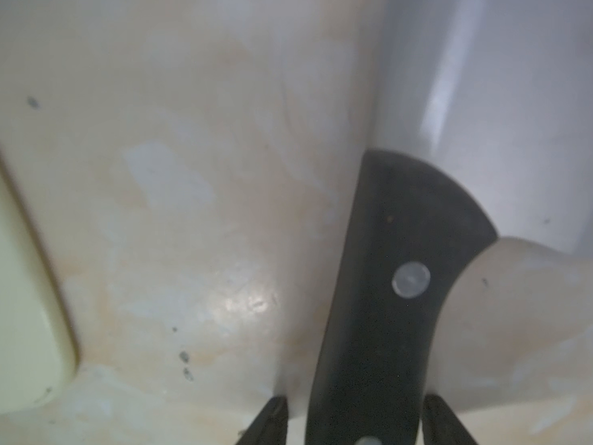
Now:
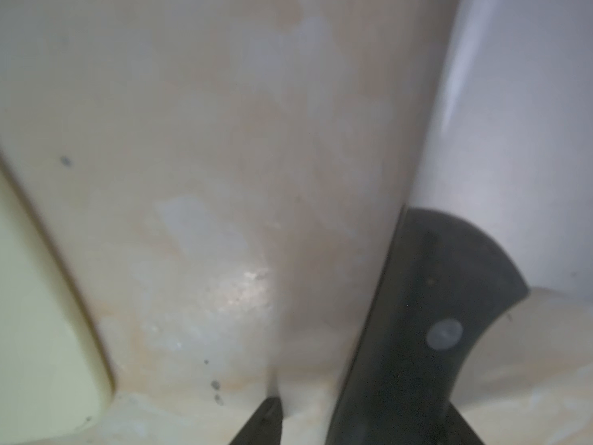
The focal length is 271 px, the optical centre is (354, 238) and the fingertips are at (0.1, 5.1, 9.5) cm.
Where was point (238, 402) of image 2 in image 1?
[209, 377]
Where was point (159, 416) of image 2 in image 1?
[126, 393]
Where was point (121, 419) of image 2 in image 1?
[86, 396]
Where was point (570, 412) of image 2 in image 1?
[555, 395]
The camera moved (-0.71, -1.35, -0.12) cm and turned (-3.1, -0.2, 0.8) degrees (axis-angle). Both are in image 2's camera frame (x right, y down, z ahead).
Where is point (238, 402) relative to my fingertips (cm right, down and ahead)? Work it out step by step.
Match in image 1: (209, 377)
Lens distortion: small
Without the rotation = (209, 377) rotated by (3.1, 0.2, -0.8) degrees = (216, 361)
Parallax in y = 361 - 402 = -41 px
Pixels from centre = 361 - 238 = 123 px
Depth = (focal length * move down - pixels from centre * move ahead) / parallax = (271 * (-1.35) - 123 * (-0.12)) / (-41) = (-365.85 - (-14.76)) / (-41) = -351.09 / (-41) = 8.6 cm
Right of the camera ≈ -3.7 cm
Down from the camera ≈ 4.8 cm
Offset = (right, down, depth) - fingertips = (-3.7, 4.8, 8.6) - (0.1, 5.1, 9.5) = (-3.8, -0.3, -0.9) cm
Would the fingertips close on that exact spot? maybe
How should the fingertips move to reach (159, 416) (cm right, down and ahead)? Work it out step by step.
Match in image 1: (126, 393)
Lens distortion: small
Without the rotation = (126, 393) rotated by (3.1, 0.2, -0.8) degrees = (136, 377)
Parallax in y = 377 - 416 = -39 px
Pixels from centre = 377 - 238 = 139 px
Depth = (focal length * move down - pixels from centre * move ahead) / parallax = (271 * (-1.35) - 139 * (-0.12)) / (-39) = (-365.85 - (-16.68)) / (-39) = -349.17 / (-39) = 9.0 cm
Right of the camera ≈ -6.5 cm
Down from the camera ≈ 5.5 cm
Offset = (right, down, depth) - fingertips = (-6.5, 5.5, 9.0) - (0.1, 5.1, 9.5) = (-6.6, 0.4, -0.5) cm
Would the fingertips close on that exact spot? no
